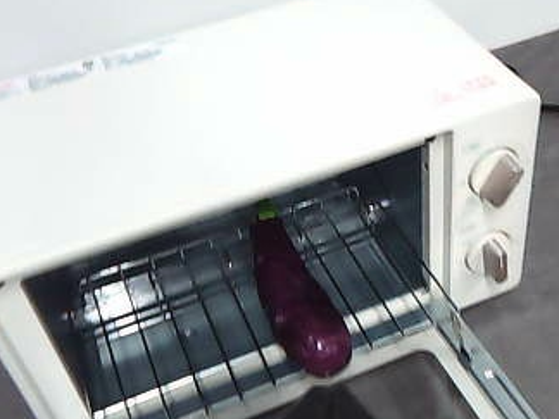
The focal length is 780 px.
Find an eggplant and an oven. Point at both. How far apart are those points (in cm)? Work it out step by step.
Eggplant: at (301, 311), depth ≈ 49.6 cm
Oven: at (230, 118), depth ≈ 50.3 cm
Offset in the image plane ≈ 13.2 cm
Depth offset = 50.3 - 49.6 = 0.7 cm
Distance = √(offset in the image plane² + depth offset²) = √(13.2² + 0.7²) = 13.2 cm
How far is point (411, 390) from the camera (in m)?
0.590
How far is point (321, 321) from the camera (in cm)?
48.8
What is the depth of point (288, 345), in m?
0.495
